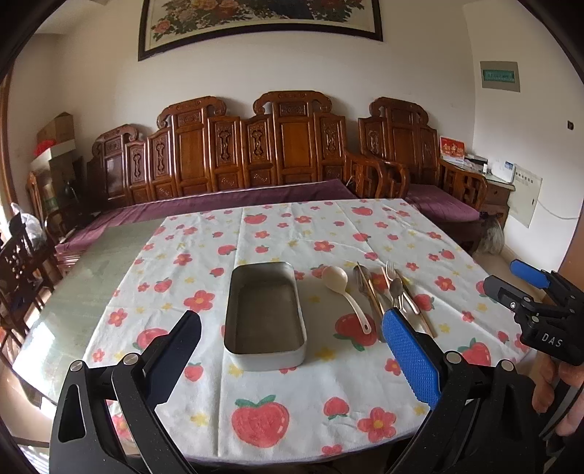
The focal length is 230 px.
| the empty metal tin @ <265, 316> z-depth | 15.7 inches |
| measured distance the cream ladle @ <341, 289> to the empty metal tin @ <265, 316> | 6.4 inches |
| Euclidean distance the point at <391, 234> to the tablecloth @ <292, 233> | 11.9 inches |
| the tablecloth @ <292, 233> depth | 25.7 inches |
